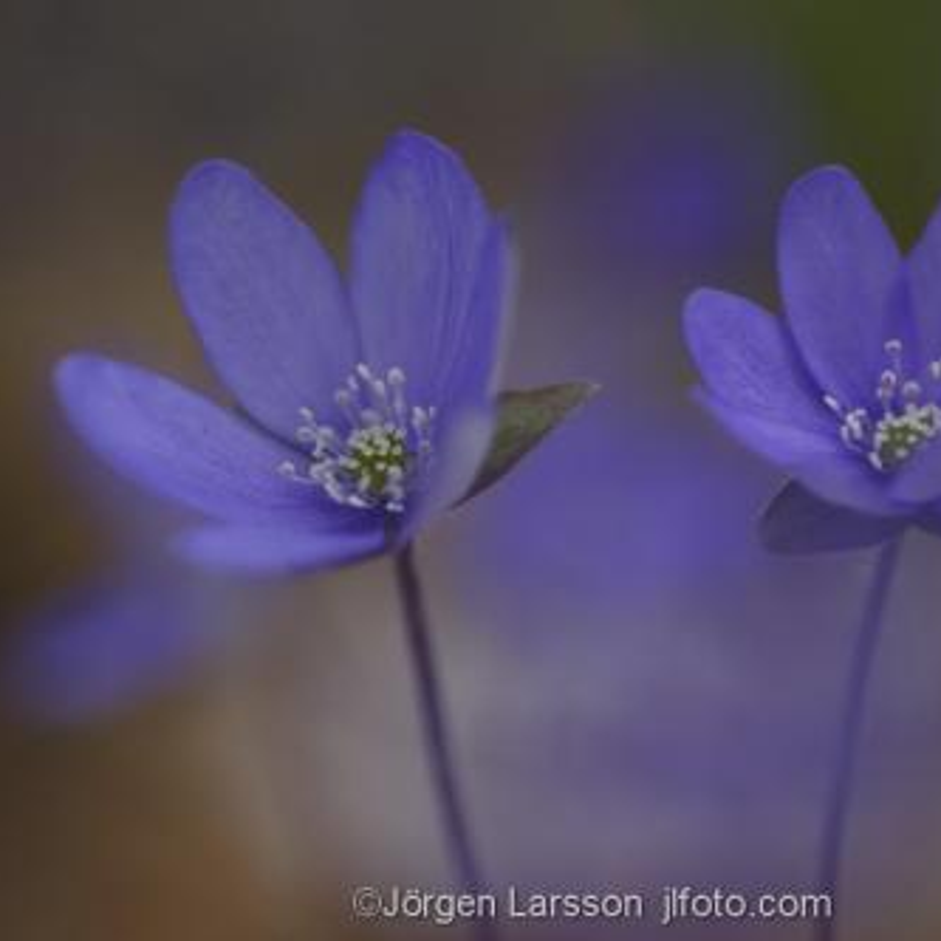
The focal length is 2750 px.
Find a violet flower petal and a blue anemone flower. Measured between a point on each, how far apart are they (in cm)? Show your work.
Violet flower petal: at (185, 445), depth ~ 14.9 cm
Blue anemone flower: at (317, 368), depth ~ 15.8 cm
Offset in the image plane ~ 0.8 cm
Depth offset = 15.8 - 14.9 = 0.9 cm
Straight-line distance = sqrt(offset in the image plane**2 + depth offset**2) = sqrt(0.8**2 + 0.9**2) = 1.2 cm
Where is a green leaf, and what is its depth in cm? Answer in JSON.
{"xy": [527, 425], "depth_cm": 14.1}
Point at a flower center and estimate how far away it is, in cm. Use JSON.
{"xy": [908, 411], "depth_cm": 15.1}
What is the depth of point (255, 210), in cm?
15.0
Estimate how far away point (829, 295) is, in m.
0.15
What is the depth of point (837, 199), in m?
0.14
